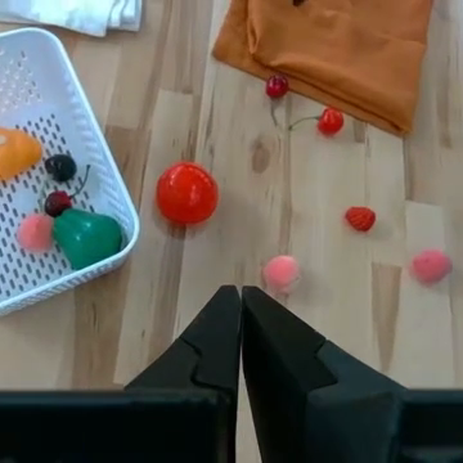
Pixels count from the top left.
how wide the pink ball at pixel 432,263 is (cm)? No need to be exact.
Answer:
Somewhere near 3 cm.
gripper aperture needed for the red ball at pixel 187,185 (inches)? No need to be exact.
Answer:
2 in, roughly.
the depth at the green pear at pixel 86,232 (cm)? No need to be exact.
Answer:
32 cm from the camera.
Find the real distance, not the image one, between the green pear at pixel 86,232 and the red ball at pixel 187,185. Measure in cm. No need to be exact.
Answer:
roughly 9 cm
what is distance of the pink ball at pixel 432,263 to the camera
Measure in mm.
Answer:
The depth is 392 mm.
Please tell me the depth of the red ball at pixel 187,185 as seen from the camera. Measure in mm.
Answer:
The depth is 352 mm.
